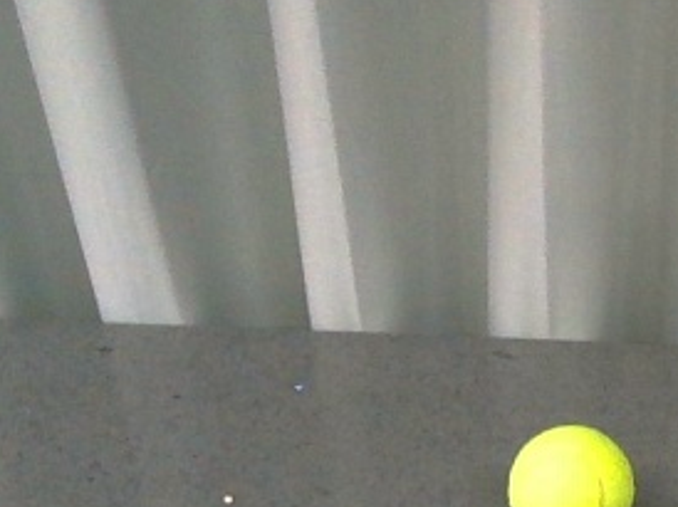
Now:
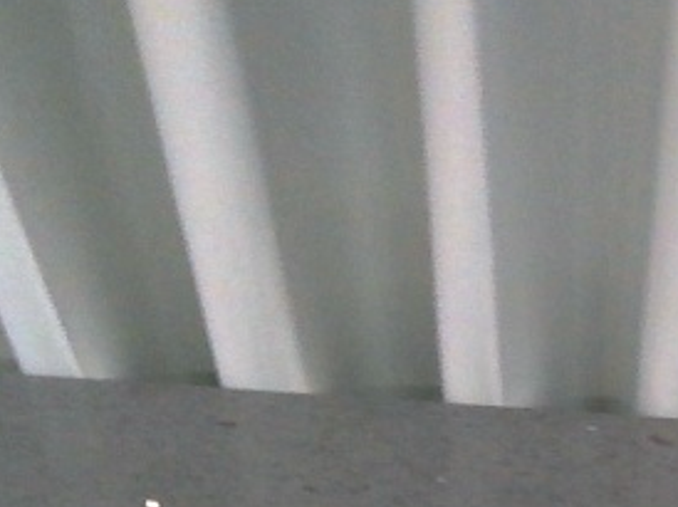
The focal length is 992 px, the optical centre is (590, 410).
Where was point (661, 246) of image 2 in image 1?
[493, 171]
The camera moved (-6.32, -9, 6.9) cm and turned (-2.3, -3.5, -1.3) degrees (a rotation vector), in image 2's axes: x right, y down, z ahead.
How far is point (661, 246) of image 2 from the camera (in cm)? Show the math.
In image 1: (493, 171)
Lens distortion: small
Without the rotation = (493, 171) rotated by (2.3, 3.5, 1.3) degrees = (559, 128)
Disparity in y = 128 - 246 = -118 px
Pixels from centre = 128 - 410 = -282 px
Depth = (focal length * move down - pixels from centre * move ahead) / disparity = (992 * (-9) - (-282) * 6.9) / (-118) = (-8928 - (-1945.8)) / (-118) = -6982.2 / (-118) = 59.2 cm
